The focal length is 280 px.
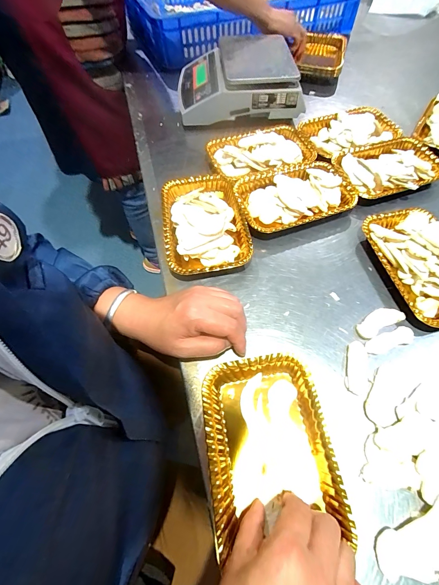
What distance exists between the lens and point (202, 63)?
597 mm

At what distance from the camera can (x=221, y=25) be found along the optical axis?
0.635 m

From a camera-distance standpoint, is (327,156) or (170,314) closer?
(170,314)

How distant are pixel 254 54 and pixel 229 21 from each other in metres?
0.199

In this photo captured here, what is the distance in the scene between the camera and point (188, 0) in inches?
33.35

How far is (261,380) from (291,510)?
0.125m

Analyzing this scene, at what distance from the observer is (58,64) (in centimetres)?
62.8

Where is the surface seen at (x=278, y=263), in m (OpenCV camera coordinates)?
(0.089, -0.042, 0.405)

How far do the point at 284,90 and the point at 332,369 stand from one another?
19.75 inches

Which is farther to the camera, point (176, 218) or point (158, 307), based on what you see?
point (176, 218)

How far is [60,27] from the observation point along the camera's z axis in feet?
1.917

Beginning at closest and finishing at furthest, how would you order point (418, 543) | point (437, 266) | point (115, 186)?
point (418, 543)
point (437, 266)
point (115, 186)

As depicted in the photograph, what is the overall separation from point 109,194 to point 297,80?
1.272 m

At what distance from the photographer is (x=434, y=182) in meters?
0.479

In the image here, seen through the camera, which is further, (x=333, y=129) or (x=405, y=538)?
(x=333, y=129)

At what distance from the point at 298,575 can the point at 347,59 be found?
964 millimetres

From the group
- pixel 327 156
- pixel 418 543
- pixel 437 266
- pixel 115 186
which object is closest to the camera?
pixel 418 543

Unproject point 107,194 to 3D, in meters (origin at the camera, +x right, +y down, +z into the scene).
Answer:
(-0.580, -0.521, 1.530)

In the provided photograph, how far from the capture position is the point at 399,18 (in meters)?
0.904

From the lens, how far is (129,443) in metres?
0.230

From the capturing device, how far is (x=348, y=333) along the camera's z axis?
0.349 metres

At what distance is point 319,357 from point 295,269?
0.423 ft

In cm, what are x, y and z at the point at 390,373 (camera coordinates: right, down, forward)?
(20.6, 9.7, 32.2)
